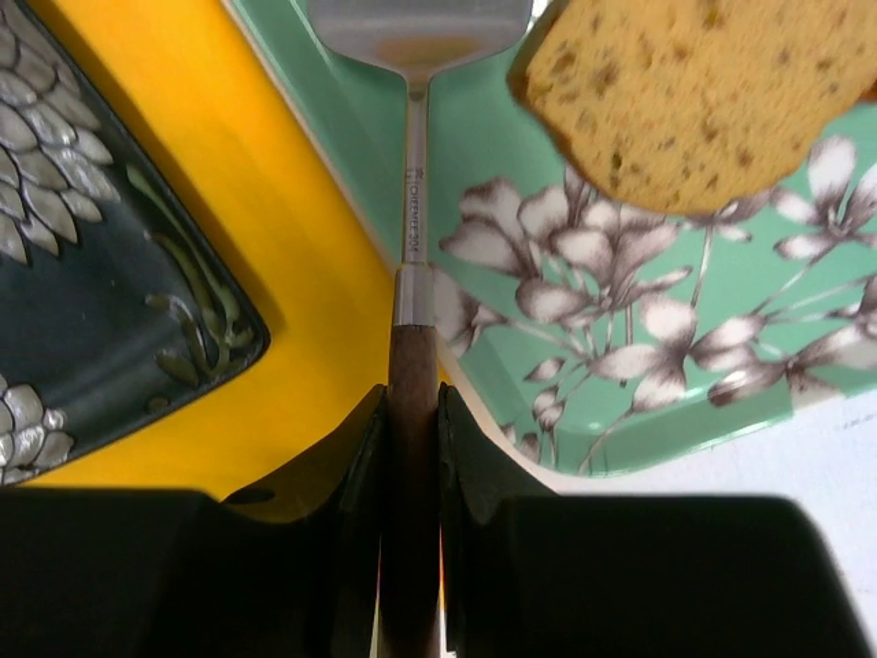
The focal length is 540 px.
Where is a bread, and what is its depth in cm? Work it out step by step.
Pixel: (683, 103)
Opposite edges: (525, 106), (848, 106)
Span in pixels = 848 - 525 = 323 px
Real span ≈ 8.9 cm
Depth = focal length × real span / span in pixels = 540 × 8.9 / 323 = 14.9 cm
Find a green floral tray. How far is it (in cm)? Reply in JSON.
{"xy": [625, 339], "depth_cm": 21.4}
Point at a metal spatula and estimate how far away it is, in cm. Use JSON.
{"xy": [415, 40], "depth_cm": 14.0}
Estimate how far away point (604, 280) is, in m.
0.202
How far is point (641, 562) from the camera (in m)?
0.031
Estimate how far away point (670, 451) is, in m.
0.225
